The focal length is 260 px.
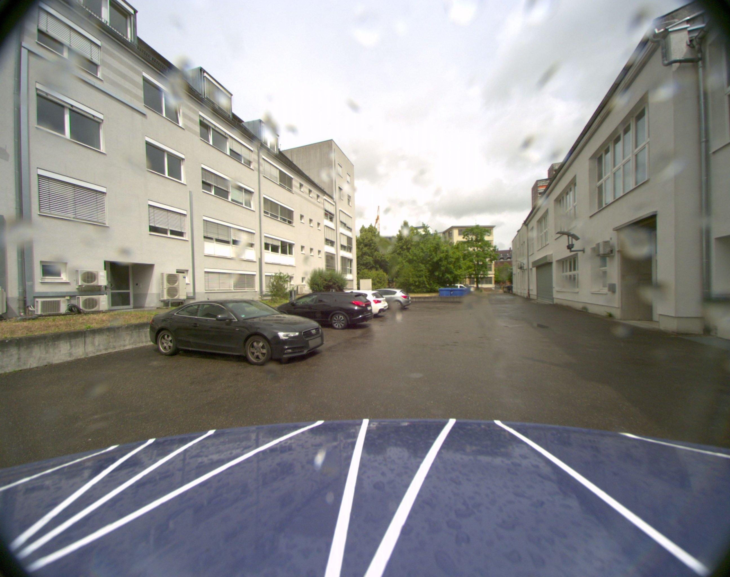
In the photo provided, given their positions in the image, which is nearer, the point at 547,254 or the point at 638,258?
the point at 638,258

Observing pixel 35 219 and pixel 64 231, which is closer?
pixel 35 219

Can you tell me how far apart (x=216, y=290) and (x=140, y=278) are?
12.1ft

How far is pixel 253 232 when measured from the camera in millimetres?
18787

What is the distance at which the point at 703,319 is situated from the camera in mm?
6695

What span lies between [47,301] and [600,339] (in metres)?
18.2

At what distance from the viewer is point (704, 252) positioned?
21.6 feet

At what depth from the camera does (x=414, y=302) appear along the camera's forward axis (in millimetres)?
22788

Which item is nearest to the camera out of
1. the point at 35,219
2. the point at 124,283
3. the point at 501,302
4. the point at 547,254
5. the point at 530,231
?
the point at 35,219

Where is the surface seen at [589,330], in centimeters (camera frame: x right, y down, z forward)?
(752, 132, 864)

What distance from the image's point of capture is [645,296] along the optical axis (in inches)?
368

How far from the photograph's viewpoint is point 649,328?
27.6 ft

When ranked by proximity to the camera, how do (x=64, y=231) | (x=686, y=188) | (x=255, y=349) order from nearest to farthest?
(x=255, y=349)
(x=686, y=188)
(x=64, y=231)

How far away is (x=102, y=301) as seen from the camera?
10.2 m

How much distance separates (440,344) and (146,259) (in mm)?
13826

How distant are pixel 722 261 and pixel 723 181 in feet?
6.24

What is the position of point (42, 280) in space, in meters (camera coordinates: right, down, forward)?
(-11.62, -0.41, 9.21)

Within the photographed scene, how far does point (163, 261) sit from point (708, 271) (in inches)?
786

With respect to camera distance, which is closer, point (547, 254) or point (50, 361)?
point (50, 361)

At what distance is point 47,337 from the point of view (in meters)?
6.06

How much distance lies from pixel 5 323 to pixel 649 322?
70.3ft

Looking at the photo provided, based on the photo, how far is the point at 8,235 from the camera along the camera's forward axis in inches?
331

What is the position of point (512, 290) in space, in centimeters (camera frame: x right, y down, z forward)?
(2665, -12, 4658)
